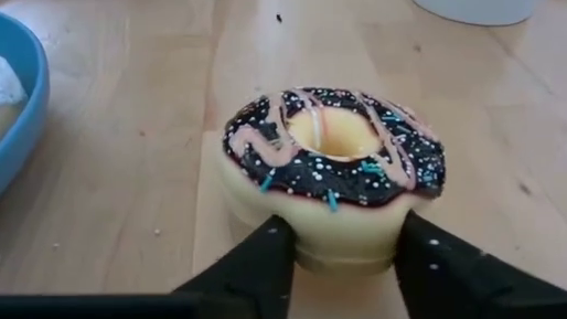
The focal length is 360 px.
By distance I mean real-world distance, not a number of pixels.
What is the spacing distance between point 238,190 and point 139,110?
0.081 metres

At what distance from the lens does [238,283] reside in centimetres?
6.2

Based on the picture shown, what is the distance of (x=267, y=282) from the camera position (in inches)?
2.59

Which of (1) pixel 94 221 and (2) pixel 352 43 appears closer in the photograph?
(1) pixel 94 221

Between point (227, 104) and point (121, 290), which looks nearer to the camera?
point (121, 290)

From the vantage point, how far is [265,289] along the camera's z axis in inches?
2.52

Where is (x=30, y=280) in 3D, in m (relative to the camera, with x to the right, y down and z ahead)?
(-0.073, 0.035, 0.107)

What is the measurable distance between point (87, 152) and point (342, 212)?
0.349ft

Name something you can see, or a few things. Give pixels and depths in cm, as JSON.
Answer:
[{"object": "chocolate donut", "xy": [331, 170], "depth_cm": 9.4}]

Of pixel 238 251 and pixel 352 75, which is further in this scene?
pixel 352 75

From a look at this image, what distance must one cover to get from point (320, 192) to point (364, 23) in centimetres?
15.7

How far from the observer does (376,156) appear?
98mm

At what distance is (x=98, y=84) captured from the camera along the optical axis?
173 mm

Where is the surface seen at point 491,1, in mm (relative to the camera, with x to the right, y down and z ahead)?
(129, -98, 212)

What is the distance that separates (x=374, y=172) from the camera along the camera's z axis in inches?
3.68

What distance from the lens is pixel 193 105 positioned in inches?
6.32

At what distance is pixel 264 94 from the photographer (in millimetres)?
165

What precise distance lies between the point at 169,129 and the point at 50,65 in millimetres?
84
